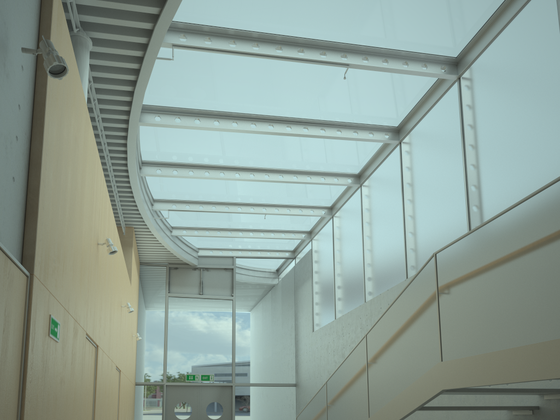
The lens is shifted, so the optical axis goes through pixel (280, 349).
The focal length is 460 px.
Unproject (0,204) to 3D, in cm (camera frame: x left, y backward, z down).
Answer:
(146, -242, -75)

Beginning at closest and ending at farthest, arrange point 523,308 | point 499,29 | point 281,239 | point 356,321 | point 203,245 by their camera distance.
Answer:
point 523,308 → point 499,29 → point 356,321 → point 281,239 → point 203,245

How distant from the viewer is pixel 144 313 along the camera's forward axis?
13438 mm

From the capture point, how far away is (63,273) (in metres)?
3.58

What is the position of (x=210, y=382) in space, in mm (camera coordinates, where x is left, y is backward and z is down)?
(2044, -13618, 981)

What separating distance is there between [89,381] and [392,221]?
5947mm

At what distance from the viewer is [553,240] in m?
2.95

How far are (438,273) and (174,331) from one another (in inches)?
410

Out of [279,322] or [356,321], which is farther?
[279,322]

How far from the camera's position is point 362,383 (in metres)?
5.72

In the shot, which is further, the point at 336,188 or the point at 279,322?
the point at 279,322

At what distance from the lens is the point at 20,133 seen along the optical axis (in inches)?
107

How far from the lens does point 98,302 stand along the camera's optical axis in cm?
547

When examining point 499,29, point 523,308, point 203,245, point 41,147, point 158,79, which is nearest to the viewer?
point 41,147

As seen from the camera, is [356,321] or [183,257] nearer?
[356,321]

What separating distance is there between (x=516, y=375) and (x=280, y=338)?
1126 cm

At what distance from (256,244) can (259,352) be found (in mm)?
3260

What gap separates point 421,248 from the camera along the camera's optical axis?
747 centimetres

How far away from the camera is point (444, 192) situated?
6.87 metres

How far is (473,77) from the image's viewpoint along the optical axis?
6293 millimetres

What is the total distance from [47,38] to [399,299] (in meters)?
3.66

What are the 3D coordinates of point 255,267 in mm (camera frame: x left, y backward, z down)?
(757, -14460, -2550)

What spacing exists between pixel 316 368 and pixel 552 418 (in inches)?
305
